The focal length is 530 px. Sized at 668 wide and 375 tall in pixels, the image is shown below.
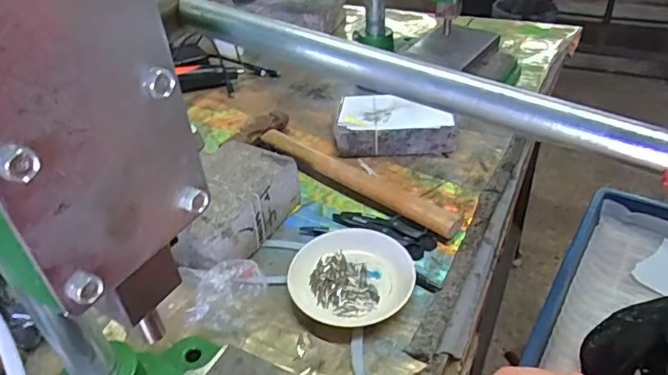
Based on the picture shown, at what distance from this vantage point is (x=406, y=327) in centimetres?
47.8

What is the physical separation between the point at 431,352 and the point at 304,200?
24.4 cm

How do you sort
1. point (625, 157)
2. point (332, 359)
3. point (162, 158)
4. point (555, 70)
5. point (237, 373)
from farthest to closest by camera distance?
point (555, 70) → point (332, 359) → point (237, 373) → point (162, 158) → point (625, 157)

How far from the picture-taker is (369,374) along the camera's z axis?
442 mm

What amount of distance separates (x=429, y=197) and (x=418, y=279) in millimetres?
120

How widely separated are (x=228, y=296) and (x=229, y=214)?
0.279 ft

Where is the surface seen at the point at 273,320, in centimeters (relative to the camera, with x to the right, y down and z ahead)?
(-5.6, 12.4, 49.9)

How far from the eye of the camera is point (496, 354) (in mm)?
1042

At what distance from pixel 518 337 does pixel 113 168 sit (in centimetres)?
102.0

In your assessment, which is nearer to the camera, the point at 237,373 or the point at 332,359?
the point at 237,373

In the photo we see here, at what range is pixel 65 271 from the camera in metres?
0.187

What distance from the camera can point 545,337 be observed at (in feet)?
2.191

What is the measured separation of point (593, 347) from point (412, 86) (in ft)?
1.884

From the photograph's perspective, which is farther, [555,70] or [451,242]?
[555,70]

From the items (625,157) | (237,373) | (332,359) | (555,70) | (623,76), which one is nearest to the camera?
(625,157)

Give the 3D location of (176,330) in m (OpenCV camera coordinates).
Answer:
(-0.142, 0.128, 0.481)

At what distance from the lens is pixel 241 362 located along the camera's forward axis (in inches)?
16.00

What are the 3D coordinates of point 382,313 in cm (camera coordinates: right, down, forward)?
(4.4, 11.5, 48.9)

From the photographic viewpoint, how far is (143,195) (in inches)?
8.20

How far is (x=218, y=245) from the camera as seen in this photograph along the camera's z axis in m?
0.505

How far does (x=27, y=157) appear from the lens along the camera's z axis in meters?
0.160

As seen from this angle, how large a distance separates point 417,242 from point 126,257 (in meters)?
0.383

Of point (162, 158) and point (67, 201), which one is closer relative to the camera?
point (67, 201)
